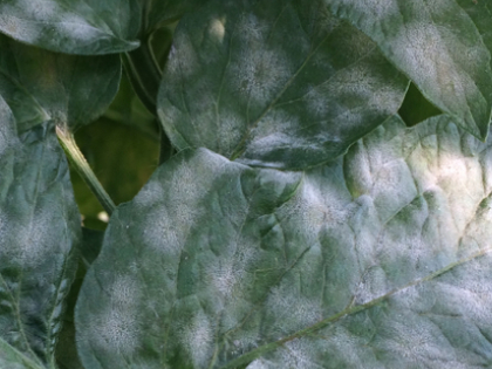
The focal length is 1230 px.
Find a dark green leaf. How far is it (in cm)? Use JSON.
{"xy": [381, 280], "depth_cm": 27.2}
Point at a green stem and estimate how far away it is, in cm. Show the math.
Location: (84, 169)
Endpoints: (57, 128), (114, 213)
Span in the image = sqrt((114 - 57)**2 + (213 - 128)**2) = 102 px
Actual span ~ 2.6 cm
Distance = focal length * actual span / span in the image = 1230 * 2.6 / 102 = 31.4 cm
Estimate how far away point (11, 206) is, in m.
0.288
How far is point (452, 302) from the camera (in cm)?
26.7
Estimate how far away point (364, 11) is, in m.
0.267
